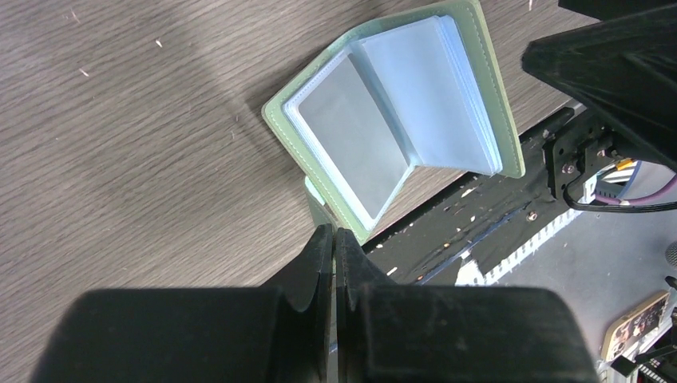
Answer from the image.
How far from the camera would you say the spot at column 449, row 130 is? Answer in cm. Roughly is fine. About 19 cm.
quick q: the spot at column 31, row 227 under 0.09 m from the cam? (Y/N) N.
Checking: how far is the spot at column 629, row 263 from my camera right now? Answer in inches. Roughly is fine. About 19 in.
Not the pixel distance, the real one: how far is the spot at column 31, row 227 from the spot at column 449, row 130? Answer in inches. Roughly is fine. About 9 in.
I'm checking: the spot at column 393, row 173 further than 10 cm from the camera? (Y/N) Y.
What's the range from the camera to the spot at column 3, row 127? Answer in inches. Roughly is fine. About 6 in.
